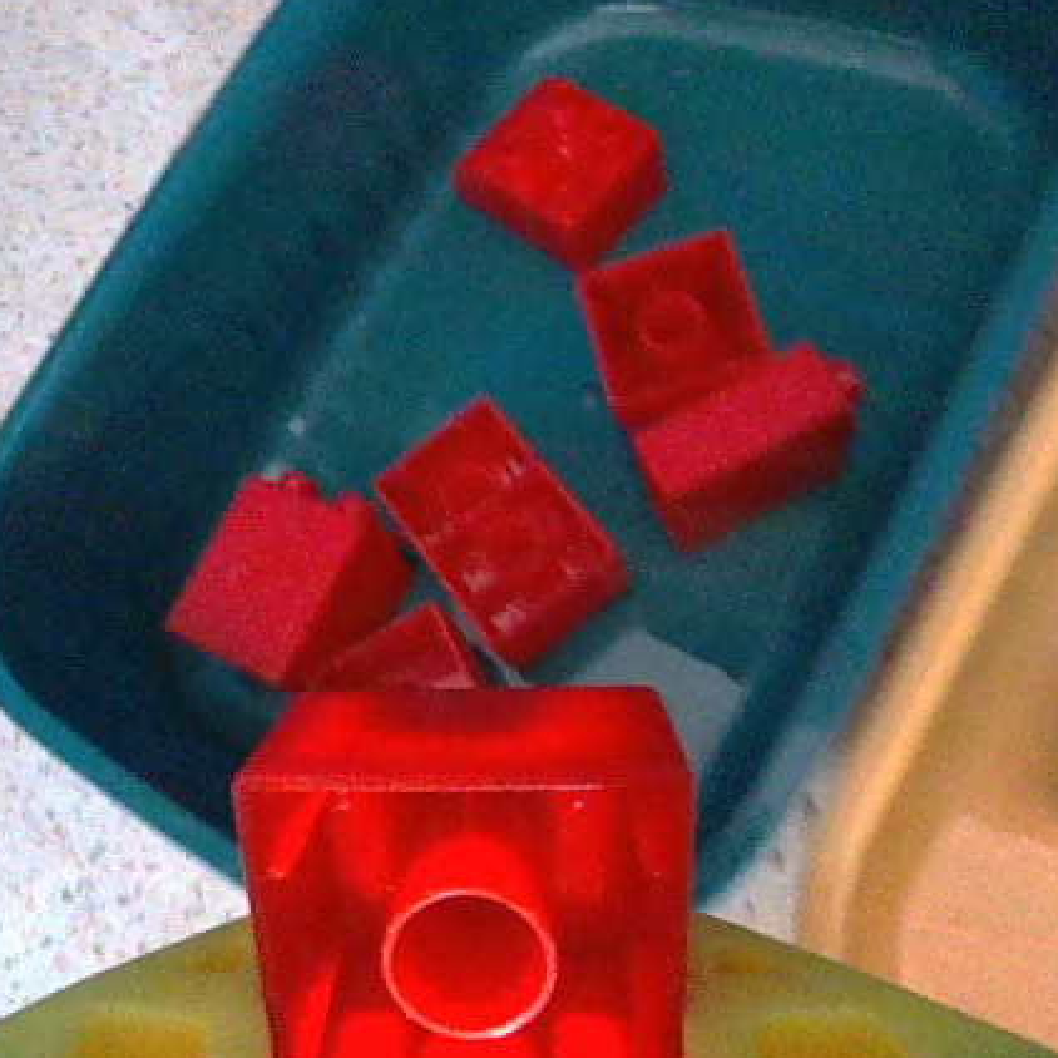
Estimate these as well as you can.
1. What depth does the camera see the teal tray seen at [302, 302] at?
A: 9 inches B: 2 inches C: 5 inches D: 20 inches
A: 9 inches
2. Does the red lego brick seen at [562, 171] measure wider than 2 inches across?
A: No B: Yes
A: No
